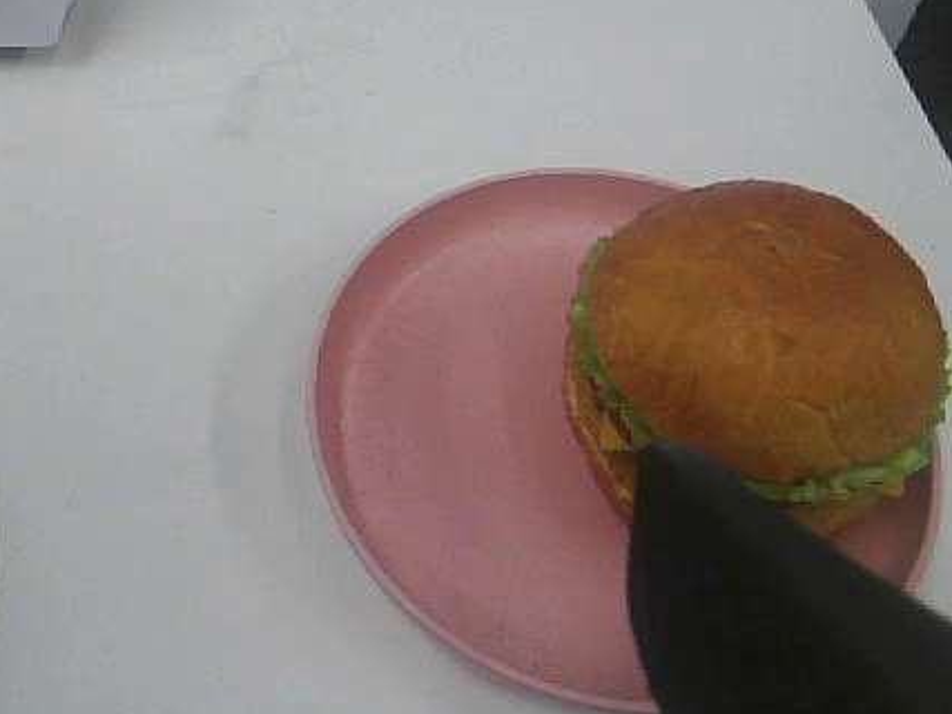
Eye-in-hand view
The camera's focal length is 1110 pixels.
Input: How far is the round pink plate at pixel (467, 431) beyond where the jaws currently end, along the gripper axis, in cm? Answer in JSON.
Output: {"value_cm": 24.2}
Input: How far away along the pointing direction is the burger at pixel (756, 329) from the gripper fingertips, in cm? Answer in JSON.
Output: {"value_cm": 17.2}
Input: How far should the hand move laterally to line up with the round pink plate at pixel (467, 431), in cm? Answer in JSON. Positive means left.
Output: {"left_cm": -6.0}
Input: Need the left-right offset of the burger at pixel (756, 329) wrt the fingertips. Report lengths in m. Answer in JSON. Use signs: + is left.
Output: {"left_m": -0.125}
